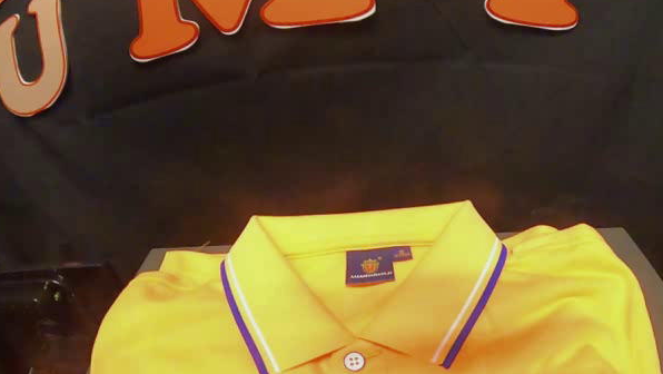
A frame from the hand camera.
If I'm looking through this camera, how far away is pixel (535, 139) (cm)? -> 56.3 cm
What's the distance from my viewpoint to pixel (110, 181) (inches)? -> 25.9 in
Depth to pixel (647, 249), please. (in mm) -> 656 mm
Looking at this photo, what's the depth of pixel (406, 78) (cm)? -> 53.1 cm
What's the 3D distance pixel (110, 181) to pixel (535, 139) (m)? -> 0.836 m
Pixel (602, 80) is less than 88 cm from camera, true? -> yes
